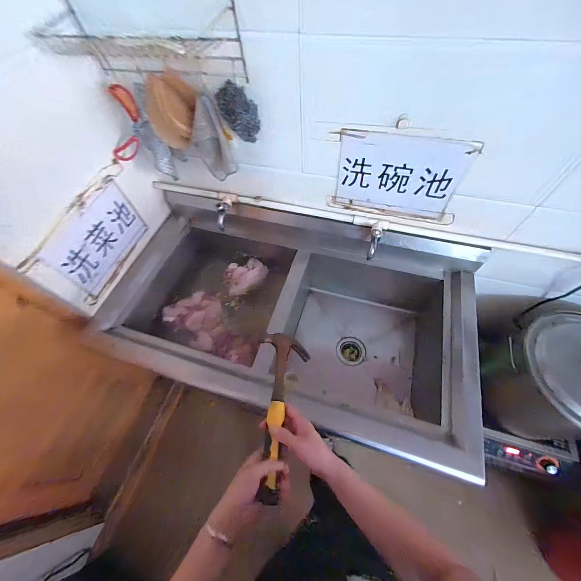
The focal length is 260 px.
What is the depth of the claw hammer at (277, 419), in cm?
47.7
